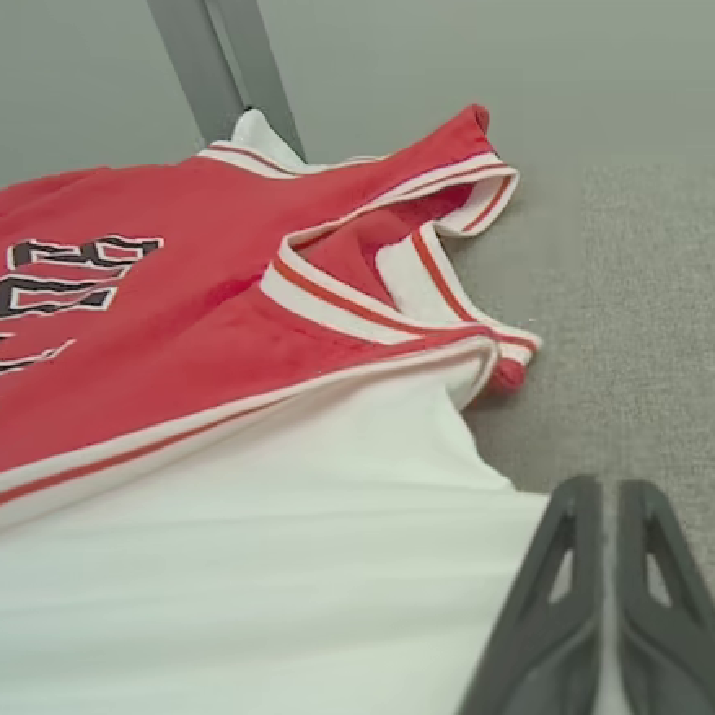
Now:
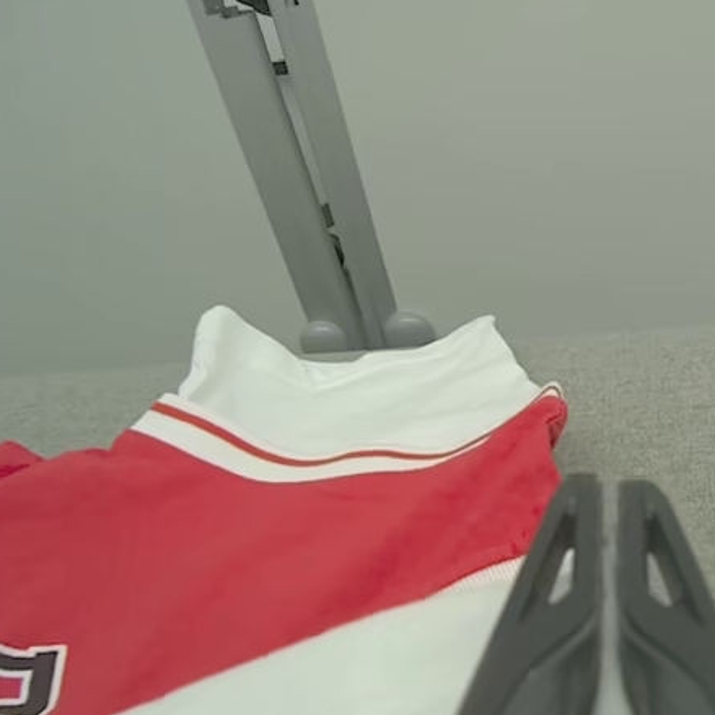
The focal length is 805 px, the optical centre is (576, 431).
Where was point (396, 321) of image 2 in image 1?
hidden
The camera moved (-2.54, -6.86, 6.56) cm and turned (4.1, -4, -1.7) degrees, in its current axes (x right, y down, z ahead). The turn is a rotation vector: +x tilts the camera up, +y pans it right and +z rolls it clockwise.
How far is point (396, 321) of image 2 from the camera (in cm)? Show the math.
Same point in image 1: hidden, so can't triangulate
Depth by eye ≈ 66.0 cm
